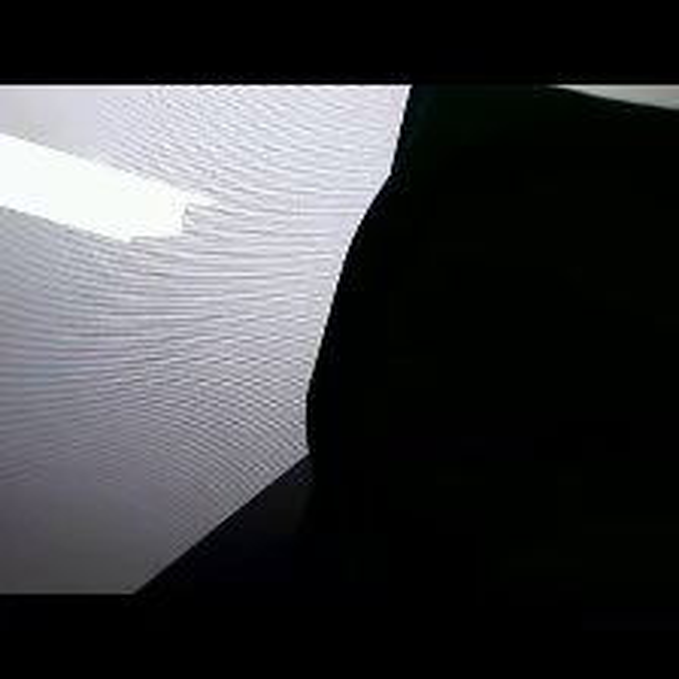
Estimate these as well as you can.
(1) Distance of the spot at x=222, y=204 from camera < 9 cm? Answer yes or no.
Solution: No
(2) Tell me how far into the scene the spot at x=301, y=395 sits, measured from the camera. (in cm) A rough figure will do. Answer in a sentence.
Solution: The depth is 23 cm.
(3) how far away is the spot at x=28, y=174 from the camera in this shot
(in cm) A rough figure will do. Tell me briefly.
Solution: Somewhere near 20 cm.
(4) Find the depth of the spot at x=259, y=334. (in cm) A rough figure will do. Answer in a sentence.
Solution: I'd say 22 cm.
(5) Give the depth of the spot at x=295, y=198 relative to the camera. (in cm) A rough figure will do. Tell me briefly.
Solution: 21 cm, roughly.
